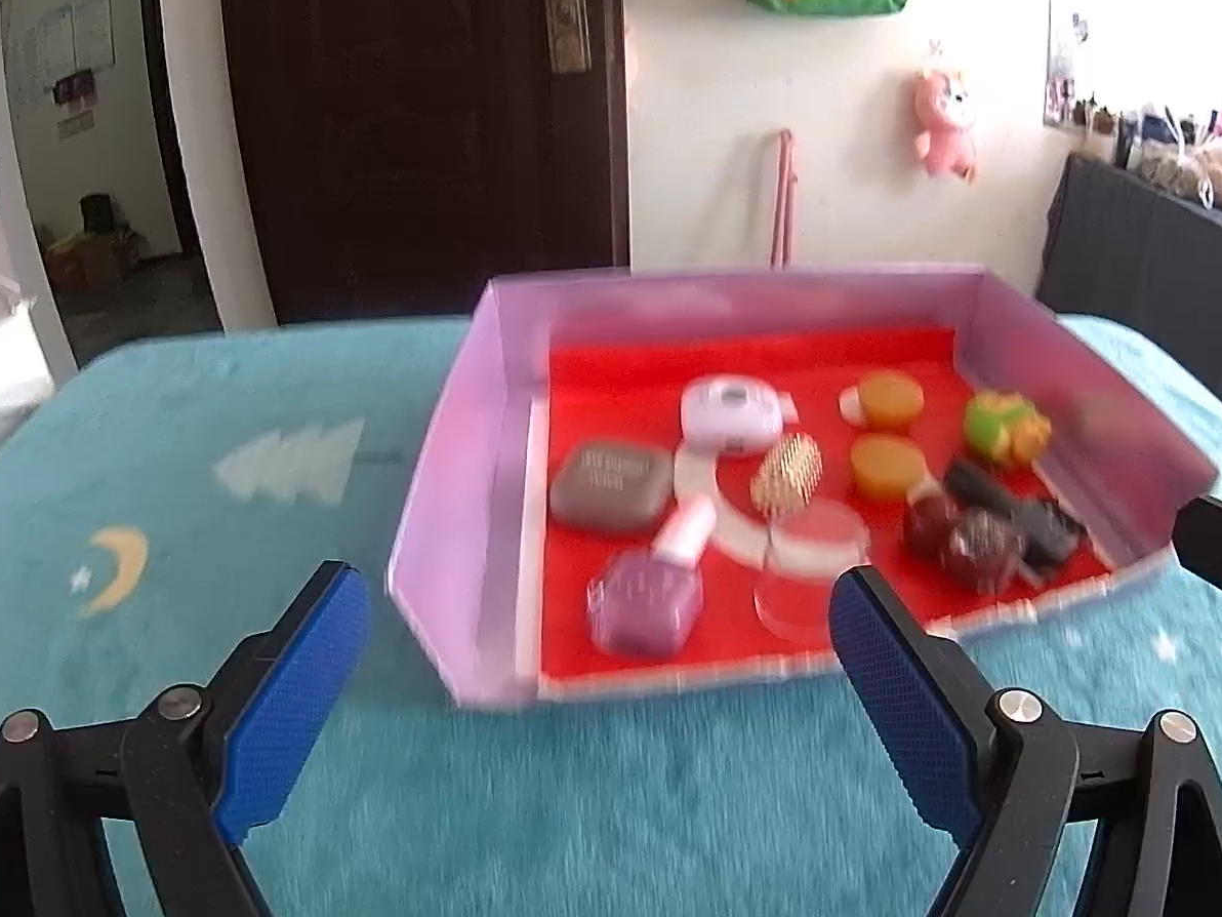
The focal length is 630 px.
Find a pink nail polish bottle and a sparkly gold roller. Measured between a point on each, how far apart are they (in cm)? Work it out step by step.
Pink nail polish bottle: pixel (649, 593), depth ≈ 20.7 cm
Sparkly gold roller: pixel (785, 481), depth ≈ 25.7 cm
Gap across the image ≈ 6.9 cm
Depth gap = 25.7 - 20.7 = 5.0 cm
Total distance = sqrt(gap across the image^2 + depth gap^2) = sqrt(6.9^2 + 5.0^2) = 8.5 cm
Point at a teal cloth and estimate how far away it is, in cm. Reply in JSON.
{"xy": [700, 880], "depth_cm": 13.9}
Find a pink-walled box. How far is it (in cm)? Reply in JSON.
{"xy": [1115, 463], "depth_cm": 23.0}
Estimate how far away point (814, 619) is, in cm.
21.7
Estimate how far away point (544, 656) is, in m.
0.21
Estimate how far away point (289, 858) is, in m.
0.14
